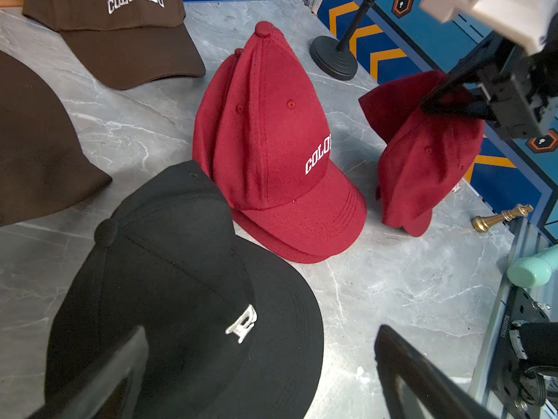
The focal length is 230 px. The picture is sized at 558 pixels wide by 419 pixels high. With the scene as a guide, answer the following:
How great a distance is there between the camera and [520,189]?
0.56 metres

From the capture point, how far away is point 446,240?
423mm

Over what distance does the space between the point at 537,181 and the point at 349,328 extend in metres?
0.56

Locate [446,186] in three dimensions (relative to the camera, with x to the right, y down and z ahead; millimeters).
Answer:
(208, -27, 308)

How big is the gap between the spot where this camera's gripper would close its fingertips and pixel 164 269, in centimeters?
7.5

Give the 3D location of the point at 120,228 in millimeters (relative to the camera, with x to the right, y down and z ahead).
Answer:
(-97, 11, 137)

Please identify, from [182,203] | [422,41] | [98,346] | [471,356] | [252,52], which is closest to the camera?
[98,346]

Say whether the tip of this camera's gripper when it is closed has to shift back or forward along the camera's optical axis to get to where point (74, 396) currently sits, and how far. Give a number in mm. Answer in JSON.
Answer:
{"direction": "back", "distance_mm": 37}

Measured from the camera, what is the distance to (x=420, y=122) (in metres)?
0.29

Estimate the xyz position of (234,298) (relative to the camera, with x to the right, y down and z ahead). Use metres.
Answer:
(-0.031, 0.057, 0.161)

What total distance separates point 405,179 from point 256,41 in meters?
0.23

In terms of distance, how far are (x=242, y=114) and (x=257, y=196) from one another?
0.249 feet

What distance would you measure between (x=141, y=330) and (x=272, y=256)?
7.35 inches

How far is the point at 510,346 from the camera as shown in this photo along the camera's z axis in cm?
36.9

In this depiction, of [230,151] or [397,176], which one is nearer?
[230,151]

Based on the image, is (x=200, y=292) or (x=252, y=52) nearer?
(x=200, y=292)

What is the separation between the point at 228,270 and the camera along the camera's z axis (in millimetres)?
159

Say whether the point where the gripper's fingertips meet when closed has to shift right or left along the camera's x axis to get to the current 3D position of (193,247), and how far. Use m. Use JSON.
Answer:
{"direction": "left", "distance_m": 0.049}

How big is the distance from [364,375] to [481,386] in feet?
0.61

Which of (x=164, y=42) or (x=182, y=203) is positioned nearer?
(x=182, y=203)

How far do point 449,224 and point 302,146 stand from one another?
1.191ft

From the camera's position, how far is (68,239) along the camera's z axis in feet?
0.67

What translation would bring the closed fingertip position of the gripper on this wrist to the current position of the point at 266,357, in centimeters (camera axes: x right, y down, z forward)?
(-0.6, 7.9, 12.3)

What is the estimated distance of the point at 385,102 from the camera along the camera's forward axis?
1.076 ft

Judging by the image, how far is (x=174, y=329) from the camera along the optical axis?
0.14m

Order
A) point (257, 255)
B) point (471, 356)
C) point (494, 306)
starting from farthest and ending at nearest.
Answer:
point (494, 306) > point (471, 356) > point (257, 255)

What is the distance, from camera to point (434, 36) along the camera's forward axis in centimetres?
53.3
